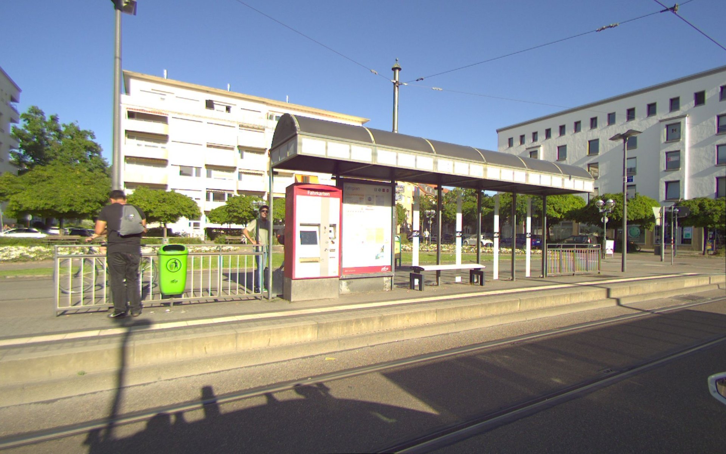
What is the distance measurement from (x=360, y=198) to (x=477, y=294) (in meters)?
2.81

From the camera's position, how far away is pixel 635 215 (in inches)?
1390

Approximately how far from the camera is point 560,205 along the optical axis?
130 feet

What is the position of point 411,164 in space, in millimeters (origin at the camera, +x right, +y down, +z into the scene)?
(797, -1082, 6419)

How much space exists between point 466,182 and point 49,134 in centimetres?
7667

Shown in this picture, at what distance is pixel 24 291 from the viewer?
737cm

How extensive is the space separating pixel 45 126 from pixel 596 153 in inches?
3305

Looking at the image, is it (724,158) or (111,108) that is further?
(724,158)

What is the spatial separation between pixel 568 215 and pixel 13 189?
163 feet

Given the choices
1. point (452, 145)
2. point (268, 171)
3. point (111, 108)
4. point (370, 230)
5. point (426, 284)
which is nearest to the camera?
point (111, 108)

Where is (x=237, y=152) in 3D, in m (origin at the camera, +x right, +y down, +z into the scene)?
(-16.94, -9.84, 49.19)

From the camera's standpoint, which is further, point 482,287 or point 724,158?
point 724,158

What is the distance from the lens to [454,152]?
703 centimetres

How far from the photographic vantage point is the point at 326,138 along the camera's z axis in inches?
222

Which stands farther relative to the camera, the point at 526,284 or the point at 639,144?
the point at 639,144

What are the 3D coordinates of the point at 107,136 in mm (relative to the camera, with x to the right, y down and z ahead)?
(-3833, -1330, 5531)

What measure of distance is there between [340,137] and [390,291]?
306 centimetres

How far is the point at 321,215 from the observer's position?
6.46 m

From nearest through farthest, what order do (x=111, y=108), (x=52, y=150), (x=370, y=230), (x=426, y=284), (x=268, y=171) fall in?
(x=111, y=108) → (x=268, y=171) → (x=370, y=230) → (x=426, y=284) → (x=52, y=150)

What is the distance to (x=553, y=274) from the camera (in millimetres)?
10681

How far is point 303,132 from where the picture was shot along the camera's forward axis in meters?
5.51

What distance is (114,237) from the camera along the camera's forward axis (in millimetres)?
4902

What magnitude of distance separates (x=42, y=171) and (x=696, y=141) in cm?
5941
